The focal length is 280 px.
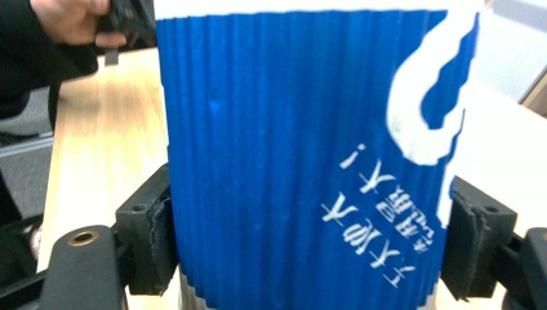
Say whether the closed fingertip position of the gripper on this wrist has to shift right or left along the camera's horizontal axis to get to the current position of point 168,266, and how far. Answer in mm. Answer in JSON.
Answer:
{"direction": "left", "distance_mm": 36}

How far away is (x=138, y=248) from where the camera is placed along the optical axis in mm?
66

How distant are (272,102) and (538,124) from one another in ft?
1.58

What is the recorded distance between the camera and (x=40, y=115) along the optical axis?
1325 millimetres

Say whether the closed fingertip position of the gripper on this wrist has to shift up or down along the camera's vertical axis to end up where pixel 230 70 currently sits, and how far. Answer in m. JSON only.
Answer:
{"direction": "up", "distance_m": 0.021}

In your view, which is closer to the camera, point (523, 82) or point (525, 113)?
point (525, 113)

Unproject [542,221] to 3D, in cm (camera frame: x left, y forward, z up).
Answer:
(-25.2, 26.0, -6.1)

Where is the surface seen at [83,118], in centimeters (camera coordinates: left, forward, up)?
(23.5, 34.6, 4.7)

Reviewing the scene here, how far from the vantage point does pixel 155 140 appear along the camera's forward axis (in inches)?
12.68

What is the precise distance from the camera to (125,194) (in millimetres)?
266

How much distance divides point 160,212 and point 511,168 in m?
0.38

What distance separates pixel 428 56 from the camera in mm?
41

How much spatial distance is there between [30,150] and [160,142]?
4.021 feet

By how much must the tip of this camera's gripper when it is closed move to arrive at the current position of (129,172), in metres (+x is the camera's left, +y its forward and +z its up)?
(0.155, 0.173, -0.009)

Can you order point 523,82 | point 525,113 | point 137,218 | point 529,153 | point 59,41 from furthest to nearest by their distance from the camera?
point 523,82, point 525,113, point 529,153, point 59,41, point 137,218

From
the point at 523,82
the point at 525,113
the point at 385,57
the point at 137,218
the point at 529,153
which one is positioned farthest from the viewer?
the point at 523,82

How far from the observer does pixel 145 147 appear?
312mm

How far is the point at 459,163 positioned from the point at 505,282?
11.78 inches

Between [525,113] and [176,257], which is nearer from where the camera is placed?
[176,257]

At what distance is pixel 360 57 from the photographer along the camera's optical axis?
39mm

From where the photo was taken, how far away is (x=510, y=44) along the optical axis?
4.001 ft

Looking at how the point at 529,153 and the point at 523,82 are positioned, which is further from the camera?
the point at 523,82

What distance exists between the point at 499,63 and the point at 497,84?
0.10m

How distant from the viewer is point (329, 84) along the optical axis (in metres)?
0.04

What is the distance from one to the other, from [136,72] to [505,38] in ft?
5.00

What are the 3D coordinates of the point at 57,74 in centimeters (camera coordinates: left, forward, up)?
(24.3, 31.4, 9.2)

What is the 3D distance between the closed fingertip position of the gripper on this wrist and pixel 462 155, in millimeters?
297
